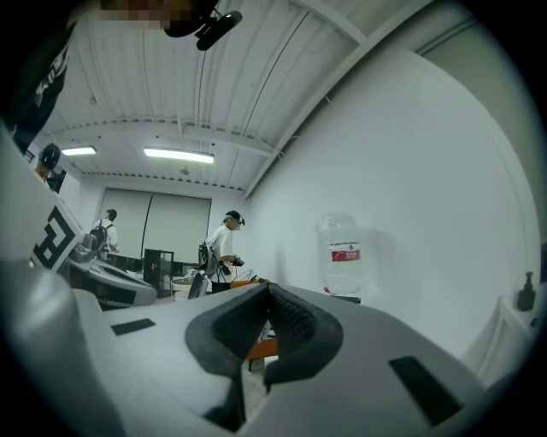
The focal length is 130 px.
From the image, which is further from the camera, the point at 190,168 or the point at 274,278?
the point at 190,168

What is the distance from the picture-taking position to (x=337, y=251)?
0.63 m

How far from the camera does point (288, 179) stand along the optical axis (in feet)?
6.01

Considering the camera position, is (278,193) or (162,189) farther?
(162,189)

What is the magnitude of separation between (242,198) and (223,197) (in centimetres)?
53.7

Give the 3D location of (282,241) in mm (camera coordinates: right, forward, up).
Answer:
(136, 1755, -331)

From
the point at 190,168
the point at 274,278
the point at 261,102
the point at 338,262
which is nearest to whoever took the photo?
the point at 338,262

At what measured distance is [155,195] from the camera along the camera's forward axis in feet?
9.11

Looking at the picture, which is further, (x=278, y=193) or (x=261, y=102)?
(x=278, y=193)

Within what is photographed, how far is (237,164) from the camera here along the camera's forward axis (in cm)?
252.9

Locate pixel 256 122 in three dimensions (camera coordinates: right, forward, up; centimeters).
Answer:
(-22.9, 160.0, 138.9)

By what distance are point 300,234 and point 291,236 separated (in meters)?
0.19

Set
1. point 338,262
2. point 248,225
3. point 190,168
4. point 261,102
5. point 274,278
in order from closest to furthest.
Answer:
point 338,262, point 261,102, point 274,278, point 190,168, point 248,225

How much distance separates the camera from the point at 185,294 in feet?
6.60

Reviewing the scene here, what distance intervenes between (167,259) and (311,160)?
3355 millimetres

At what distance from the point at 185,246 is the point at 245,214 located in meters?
1.84

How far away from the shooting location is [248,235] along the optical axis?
11.109ft

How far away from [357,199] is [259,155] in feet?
6.63

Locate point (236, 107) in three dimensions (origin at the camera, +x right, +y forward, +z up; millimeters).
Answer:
(-472, 1329, 1450)

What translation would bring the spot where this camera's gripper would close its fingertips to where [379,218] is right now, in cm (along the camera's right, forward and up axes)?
(68.2, 57.2, 5.4)

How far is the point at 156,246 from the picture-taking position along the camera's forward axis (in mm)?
2564

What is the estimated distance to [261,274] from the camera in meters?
2.31

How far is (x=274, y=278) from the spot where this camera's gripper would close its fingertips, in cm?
189.8

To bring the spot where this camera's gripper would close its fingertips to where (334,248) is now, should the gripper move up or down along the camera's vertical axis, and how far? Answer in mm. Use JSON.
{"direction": "down", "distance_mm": 113}

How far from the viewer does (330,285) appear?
0.64 metres

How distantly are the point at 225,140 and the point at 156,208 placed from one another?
2.76m

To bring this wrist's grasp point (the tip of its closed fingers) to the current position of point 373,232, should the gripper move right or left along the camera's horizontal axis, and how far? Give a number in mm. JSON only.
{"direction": "right", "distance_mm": 655}
